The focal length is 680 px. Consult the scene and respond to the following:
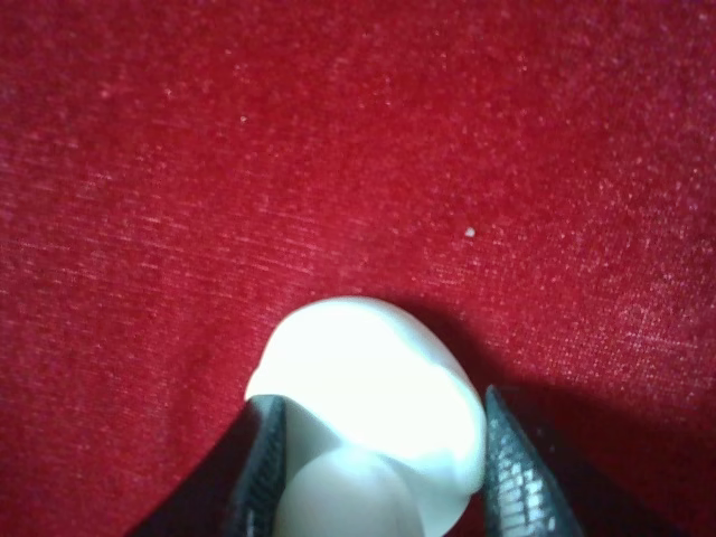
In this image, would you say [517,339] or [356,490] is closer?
[356,490]

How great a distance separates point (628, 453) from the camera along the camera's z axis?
13.5cm

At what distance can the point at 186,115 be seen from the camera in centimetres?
12.5

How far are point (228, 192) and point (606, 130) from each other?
0.224 ft

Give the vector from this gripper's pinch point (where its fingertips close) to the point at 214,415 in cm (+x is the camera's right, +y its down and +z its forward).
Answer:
(-3.3, 0.1, 2.2)

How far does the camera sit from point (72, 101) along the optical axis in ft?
0.415

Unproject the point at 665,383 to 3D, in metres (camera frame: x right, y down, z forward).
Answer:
(0.057, 0.022, 0.130)

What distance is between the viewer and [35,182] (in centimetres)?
13.2

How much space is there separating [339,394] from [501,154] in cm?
5.0

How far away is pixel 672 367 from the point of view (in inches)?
5.07

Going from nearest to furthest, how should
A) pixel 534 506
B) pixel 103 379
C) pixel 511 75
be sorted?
pixel 534 506 < pixel 511 75 < pixel 103 379

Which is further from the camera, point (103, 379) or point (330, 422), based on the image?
point (103, 379)

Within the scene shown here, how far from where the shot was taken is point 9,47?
0.125m

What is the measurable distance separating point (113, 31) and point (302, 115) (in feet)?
0.120

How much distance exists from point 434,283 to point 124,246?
0.199 feet

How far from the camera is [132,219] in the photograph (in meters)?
0.132

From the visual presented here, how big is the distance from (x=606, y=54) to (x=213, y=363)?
0.305 ft

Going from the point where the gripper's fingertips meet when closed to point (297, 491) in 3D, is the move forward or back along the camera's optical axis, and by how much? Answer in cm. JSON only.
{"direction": "back", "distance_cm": 1.8}

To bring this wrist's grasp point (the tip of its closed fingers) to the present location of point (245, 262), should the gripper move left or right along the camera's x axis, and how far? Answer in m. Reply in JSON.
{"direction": "left", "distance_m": 0.025}

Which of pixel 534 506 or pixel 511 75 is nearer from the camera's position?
pixel 534 506

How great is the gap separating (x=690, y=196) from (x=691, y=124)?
0.012 meters

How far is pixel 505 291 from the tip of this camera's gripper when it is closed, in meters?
0.036

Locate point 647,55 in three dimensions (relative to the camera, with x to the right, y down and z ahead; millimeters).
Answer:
(47, -35, 114)

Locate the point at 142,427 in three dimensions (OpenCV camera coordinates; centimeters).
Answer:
(-4.6, 3.4, 14.5)

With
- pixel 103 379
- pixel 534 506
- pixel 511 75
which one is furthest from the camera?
pixel 103 379

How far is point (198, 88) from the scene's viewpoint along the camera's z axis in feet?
0.404

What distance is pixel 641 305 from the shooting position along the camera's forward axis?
0.414 feet
